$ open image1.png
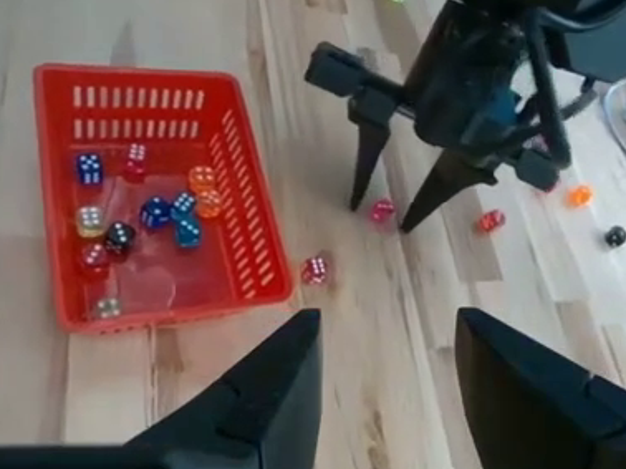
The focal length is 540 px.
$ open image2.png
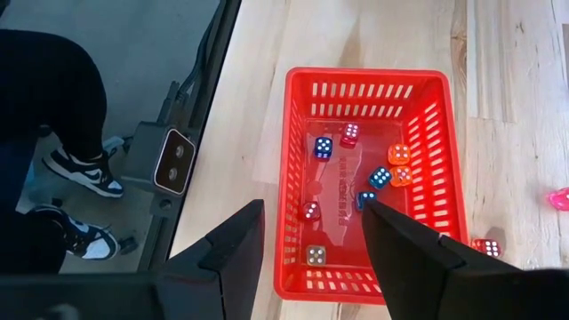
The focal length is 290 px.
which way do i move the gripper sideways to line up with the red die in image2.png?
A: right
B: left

A: right

